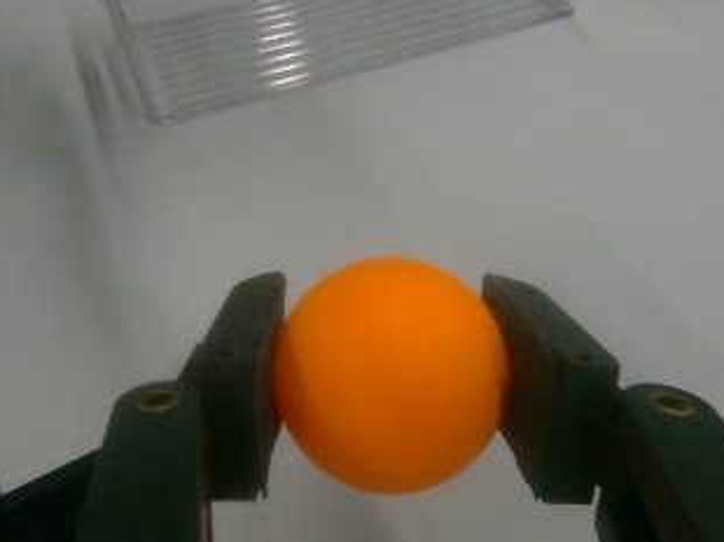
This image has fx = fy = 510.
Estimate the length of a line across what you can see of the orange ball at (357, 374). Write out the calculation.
Physical size ~ 3.5 cm
Edges: (274, 374), (507, 374)
Size in the image = 507 - 274 = 233 px
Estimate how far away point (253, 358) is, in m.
0.069
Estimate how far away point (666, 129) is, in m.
0.240
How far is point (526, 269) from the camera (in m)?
0.195
